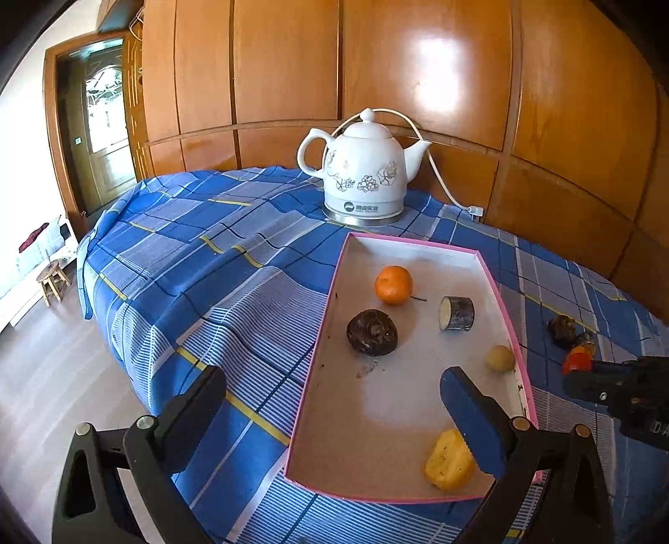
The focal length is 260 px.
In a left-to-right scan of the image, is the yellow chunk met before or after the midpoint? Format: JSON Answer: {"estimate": "after"}
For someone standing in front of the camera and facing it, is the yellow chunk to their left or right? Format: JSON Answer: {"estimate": "left"}
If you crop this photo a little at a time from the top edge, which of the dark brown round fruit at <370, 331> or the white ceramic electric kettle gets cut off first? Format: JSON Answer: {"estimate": "the white ceramic electric kettle"}
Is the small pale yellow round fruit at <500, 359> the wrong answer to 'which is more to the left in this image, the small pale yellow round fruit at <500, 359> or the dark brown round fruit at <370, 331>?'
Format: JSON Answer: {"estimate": "yes"}
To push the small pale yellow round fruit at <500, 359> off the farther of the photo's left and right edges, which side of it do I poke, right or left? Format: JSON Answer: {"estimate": "right"}
